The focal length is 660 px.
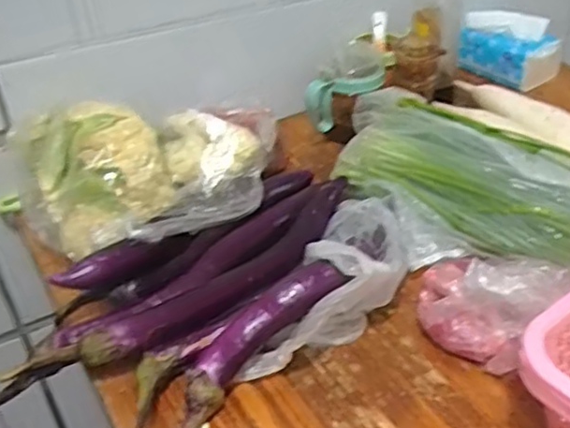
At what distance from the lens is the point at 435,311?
1.756ft

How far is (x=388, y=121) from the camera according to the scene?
0.699 meters

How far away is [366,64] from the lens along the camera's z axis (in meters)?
0.771

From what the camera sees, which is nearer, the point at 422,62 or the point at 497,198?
the point at 497,198

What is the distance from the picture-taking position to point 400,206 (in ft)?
1.995

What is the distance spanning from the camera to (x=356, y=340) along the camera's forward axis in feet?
1.817

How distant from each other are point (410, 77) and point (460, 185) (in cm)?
22.4

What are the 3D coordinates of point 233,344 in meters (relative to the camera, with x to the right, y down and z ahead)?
(-0.037, 0.097, 0.505)

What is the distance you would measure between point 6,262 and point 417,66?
1.671ft

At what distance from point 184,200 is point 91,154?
9.2 cm

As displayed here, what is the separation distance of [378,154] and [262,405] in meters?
0.266

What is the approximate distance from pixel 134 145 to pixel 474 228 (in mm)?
316

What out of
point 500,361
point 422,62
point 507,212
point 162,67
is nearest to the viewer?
point 500,361

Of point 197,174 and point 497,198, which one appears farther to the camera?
point 197,174

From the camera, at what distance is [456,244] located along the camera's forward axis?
1.941 ft

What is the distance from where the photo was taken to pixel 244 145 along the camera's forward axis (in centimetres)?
65.8

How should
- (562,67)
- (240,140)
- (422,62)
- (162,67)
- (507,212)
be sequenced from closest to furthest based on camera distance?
(507,212) < (240,140) < (422,62) < (162,67) < (562,67)

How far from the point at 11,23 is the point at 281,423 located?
0.865 metres

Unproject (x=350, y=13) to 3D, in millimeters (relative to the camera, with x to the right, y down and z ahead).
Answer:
(88, -268, 869)

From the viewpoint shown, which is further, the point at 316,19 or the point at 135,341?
the point at 316,19

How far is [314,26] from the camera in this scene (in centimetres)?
86.4

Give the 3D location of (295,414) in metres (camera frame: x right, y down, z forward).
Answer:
(0.009, 0.151, 0.504)

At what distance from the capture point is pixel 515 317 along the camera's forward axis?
496mm
